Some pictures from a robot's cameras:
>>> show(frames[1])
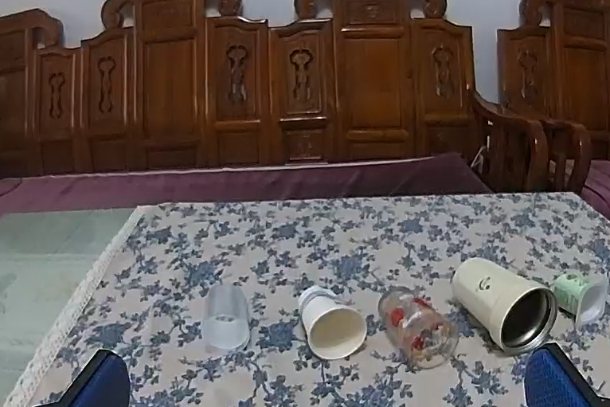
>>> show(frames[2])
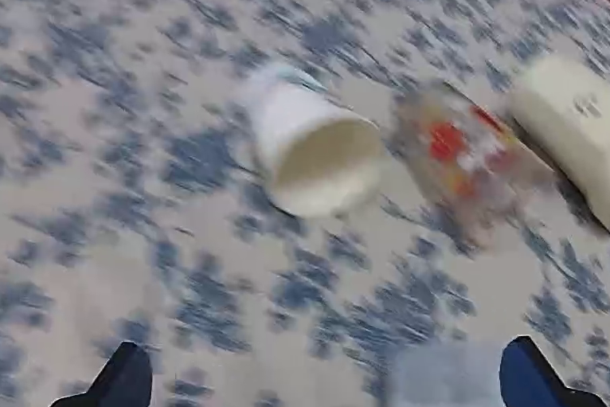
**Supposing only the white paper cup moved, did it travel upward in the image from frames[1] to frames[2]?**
yes

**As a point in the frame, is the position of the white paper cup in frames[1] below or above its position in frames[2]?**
below

